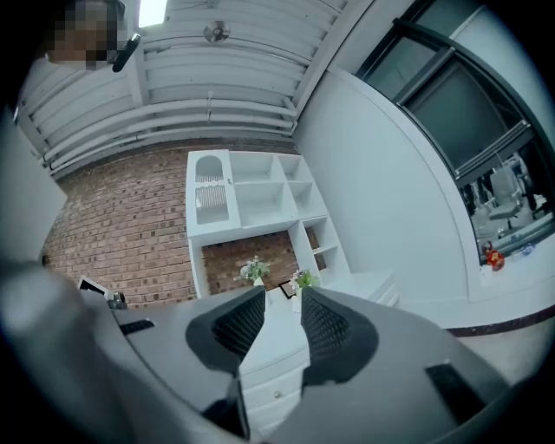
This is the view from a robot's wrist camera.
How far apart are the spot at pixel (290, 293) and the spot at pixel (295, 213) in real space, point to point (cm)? ~56.8 centimetres.
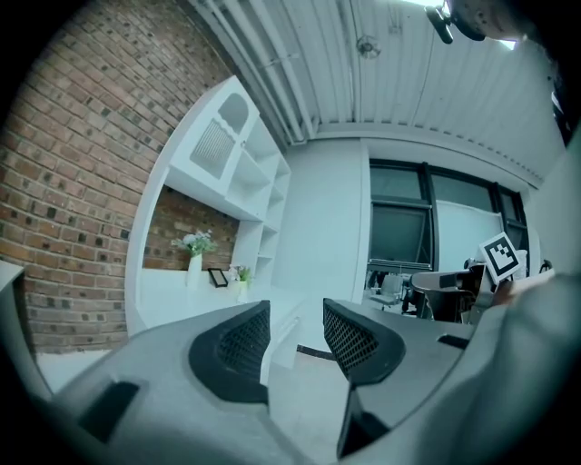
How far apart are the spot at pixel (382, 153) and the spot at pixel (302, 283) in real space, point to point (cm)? ~211.5 centimetres.
